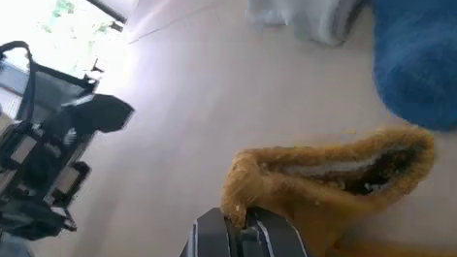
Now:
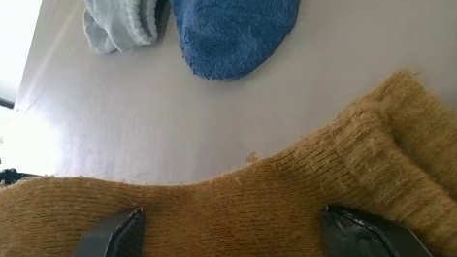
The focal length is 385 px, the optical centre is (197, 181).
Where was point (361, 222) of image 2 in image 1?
on the gripper
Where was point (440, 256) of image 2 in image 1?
on the gripper
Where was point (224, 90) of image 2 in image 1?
hidden
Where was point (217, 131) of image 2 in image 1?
hidden
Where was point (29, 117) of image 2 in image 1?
[146, 47]
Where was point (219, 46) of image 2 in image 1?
[431, 98]
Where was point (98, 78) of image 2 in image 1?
[247, 45]
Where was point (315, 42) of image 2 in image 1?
out of view
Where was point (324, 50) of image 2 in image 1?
out of view
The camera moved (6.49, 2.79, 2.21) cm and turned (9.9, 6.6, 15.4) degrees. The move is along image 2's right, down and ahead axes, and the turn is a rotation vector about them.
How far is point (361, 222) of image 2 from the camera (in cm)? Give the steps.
Match in image 1: it moves with the camera, so can't triangulate
Depth by eye ≈ 8.3 cm
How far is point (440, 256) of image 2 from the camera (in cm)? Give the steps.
Match in image 1: it moves with the camera, so can't triangulate
Depth by eye ≈ 7.2 cm
